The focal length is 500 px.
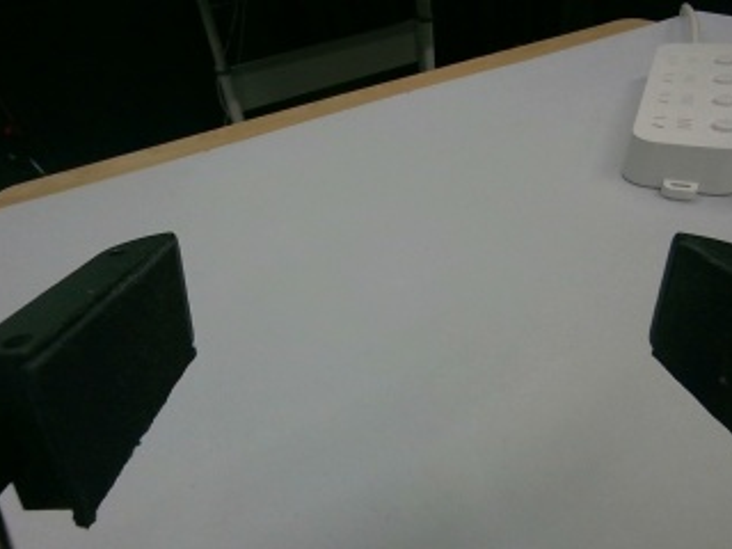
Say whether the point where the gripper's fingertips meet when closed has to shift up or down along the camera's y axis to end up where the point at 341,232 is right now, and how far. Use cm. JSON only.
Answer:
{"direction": "up", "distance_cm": 3.3}

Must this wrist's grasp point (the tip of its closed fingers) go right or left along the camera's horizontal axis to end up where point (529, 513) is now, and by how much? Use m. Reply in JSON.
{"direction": "right", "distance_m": 0.040}

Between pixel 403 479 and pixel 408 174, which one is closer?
pixel 403 479

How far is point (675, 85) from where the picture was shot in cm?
35.1

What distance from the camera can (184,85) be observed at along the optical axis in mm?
1534

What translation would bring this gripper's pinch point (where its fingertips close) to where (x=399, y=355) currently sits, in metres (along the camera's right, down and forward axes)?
(0.000, 0.031, 0.114)

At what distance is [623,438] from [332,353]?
0.125 meters

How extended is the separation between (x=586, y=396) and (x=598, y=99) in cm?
33.0

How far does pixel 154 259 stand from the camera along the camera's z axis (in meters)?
0.084

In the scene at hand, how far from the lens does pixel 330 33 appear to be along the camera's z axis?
5.340 ft

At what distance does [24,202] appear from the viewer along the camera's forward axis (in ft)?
1.381

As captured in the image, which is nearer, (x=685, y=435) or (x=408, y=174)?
(x=685, y=435)

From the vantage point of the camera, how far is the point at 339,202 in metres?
0.342

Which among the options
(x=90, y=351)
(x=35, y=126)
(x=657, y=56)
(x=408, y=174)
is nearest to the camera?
(x=90, y=351)

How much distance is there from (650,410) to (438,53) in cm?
172.5

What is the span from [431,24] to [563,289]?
1515 mm

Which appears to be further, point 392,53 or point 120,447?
point 392,53

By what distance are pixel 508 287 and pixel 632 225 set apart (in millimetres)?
91

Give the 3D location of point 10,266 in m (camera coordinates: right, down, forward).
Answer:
(-0.235, -0.005, 0.334)

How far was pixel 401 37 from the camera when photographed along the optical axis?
60.84 inches

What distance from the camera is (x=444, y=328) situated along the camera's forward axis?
0.772 feet

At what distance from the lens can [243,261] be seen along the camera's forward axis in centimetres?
30.2

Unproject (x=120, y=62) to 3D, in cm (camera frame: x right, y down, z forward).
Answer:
(-70.7, -61.1, 144.5)

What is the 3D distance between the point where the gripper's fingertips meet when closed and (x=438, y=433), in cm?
9.8

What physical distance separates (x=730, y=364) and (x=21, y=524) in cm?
22.7

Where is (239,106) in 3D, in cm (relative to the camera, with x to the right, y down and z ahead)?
(-39.7, -53.0, 157.0)

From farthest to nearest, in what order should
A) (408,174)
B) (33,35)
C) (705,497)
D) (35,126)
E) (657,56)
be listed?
1. (35,126)
2. (33,35)
3. (657,56)
4. (408,174)
5. (705,497)
